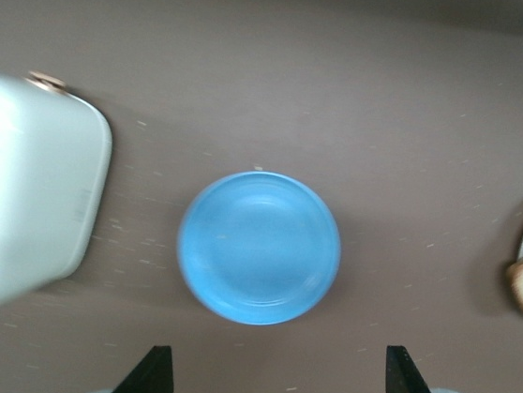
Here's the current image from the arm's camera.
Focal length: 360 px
> The white toaster at pixel [54, 137] is the target. How far do I shift sideways and vertically to align? Roughly is fine. Say it as you would aloud.
nine inches left, then five inches up
> To get the tool pointing straight at the blue plate at pixel [259, 237], which way do I go and by how much? Roughly is fine. Say it as you would aloud.
two inches left, then zero inches up
> Tool tip moves 10 inches along its heading. Still short of the white toaster at pixel [54, 137] afterwards?
no
